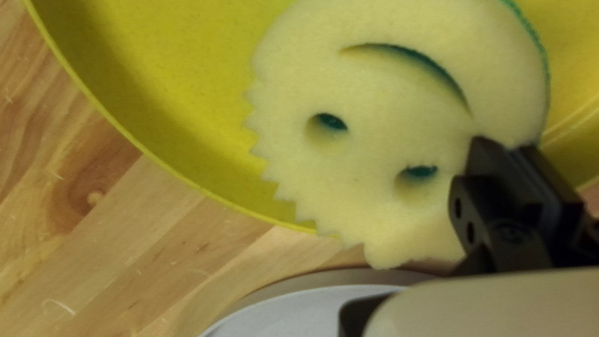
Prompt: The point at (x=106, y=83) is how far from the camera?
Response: 185 mm

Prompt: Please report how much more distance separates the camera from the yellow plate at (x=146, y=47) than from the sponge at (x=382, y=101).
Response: 45 mm

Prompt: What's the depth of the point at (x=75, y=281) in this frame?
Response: 275 mm

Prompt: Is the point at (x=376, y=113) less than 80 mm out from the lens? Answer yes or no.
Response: No

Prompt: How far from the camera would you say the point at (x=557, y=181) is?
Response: 123 mm

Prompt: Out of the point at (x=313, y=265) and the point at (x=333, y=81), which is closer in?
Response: The point at (x=333, y=81)

